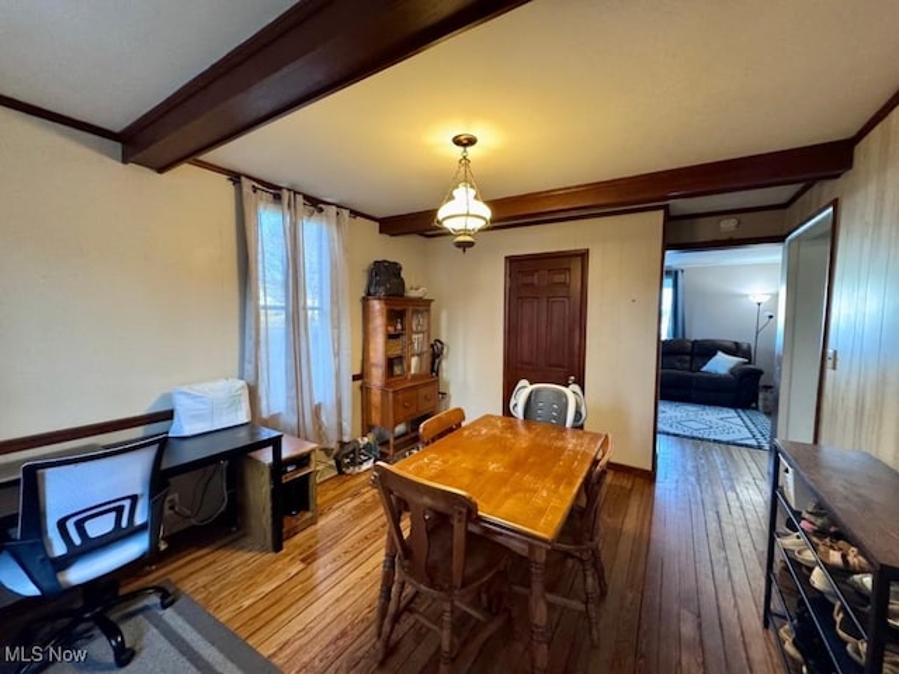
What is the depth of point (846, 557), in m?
1.239
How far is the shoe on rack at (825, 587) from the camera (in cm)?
131.3
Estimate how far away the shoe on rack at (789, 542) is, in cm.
161.0
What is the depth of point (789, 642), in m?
1.528
